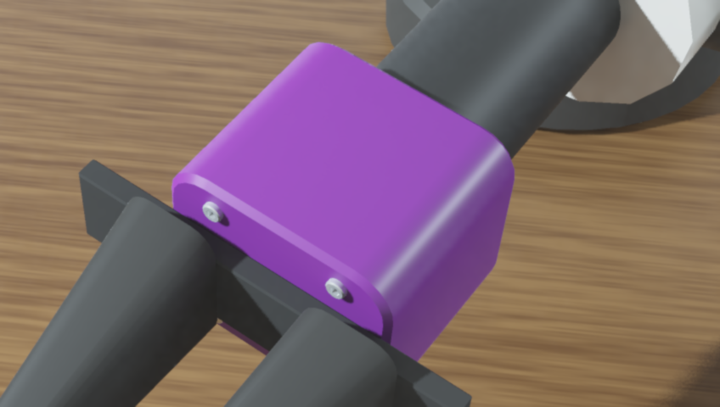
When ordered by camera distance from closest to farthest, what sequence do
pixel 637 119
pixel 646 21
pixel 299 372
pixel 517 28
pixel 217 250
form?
pixel 299 372 < pixel 217 250 < pixel 517 28 < pixel 646 21 < pixel 637 119

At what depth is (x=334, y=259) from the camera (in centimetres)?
33.8

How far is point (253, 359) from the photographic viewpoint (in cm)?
49.9

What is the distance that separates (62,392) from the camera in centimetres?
33.1

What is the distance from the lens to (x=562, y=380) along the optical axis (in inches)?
19.49

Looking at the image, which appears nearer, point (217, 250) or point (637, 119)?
point (217, 250)

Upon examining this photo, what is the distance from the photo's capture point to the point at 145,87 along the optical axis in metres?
0.599

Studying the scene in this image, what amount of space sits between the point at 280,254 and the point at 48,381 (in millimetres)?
57

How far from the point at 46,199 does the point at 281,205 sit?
22.7 cm

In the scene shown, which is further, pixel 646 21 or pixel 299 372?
pixel 646 21

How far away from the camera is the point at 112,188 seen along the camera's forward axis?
36.6 cm

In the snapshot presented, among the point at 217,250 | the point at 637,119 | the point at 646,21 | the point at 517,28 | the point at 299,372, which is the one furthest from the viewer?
the point at 637,119

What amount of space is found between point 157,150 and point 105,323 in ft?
0.785

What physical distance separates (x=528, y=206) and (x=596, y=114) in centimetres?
4.8

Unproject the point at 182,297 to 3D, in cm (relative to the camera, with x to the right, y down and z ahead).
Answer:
(-3.9, 2.1, 35.0)

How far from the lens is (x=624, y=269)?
1.744 ft

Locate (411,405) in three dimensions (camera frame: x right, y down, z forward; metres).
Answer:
(0.011, 0.044, 0.345)

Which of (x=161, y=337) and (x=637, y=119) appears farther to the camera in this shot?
(x=637, y=119)

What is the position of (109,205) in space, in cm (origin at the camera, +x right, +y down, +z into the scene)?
(-5.9, 0.1, 36.9)

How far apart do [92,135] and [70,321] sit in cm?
24.7

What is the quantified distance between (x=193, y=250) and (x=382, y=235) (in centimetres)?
4.3

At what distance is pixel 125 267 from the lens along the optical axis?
34.6 centimetres

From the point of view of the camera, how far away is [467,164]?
356 millimetres
